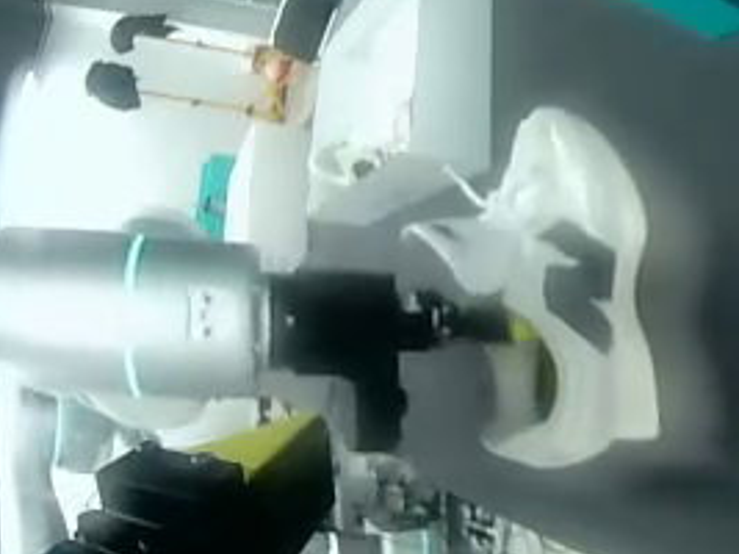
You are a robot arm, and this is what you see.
Point [267, 92] or point [300, 239], farther from camera?
point [267, 92]
Which is nearest the camera out of point [305, 314] and point [471, 126]?
point [305, 314]
Compare the depth of point [621, 541] and point [380, 488]; which is closer to the camera?
point [621, 541]
How far back from the lens is point [233, 114]? Write numbers in words.
four hundred sixty-four centimetres
Please estimate how far point [380, 488] lies from point [621, 541]. Write numbers in words.
two hundred fourteen centimetres
Work out how far point [471, 126] is from point [300, 239]. Write numbers in words.
seventy-five centimetres
